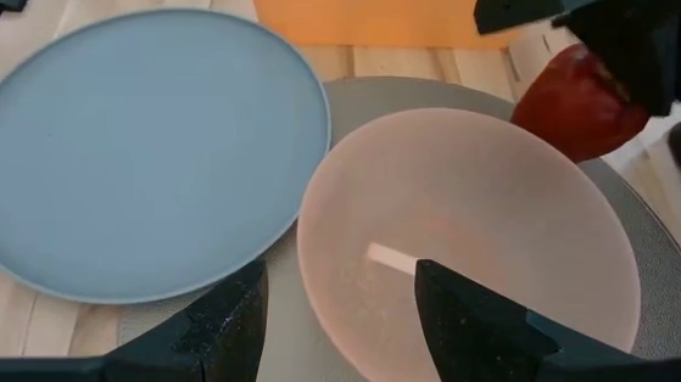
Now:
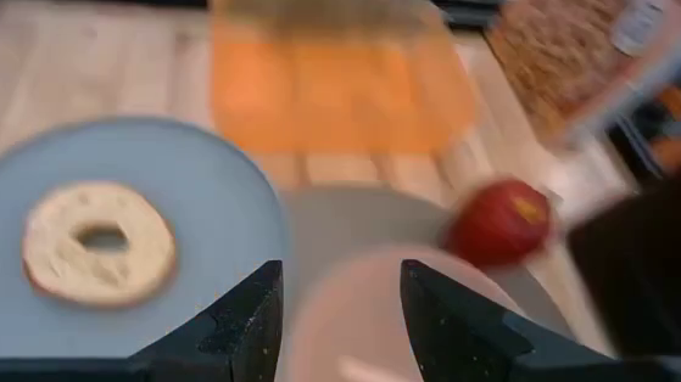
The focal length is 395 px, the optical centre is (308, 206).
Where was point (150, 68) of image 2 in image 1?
out of view
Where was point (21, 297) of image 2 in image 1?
[60, 168]
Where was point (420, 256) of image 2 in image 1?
[477, 128]
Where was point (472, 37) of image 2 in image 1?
out of view
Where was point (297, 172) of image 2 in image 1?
[343, 65]
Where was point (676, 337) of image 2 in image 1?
out of view
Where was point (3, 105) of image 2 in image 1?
[56, 5]
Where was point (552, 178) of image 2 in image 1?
hidden
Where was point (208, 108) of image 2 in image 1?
[252, 5]
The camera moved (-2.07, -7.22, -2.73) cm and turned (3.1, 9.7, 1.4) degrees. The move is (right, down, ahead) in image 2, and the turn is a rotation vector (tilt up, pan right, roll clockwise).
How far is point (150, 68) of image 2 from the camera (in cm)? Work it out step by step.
Same point in image 1: out of view, so can't triangulate
Depth by eye ≈ 41.4 cm
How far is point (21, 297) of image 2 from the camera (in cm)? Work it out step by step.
Same point in image 1: (60, 168)
Lens distortion: small
With the camera's turn undone = (60, 168) rotated by (-3.1, -9.7, -1.4) degrees = (-45, 194)
Parallax in y = 194 - 297 = -103 px
Pixels from centre = 194 - 206 = -12 px
Depth = (focal length × move down - pixels from centre × move ahead) / parallax = (395 × (-7.22) - (-12) × (-2.73)) / (-103) = (-2851.9 - 32.76) / (-103) = -2884.66 / (-103) = 28.0 cm
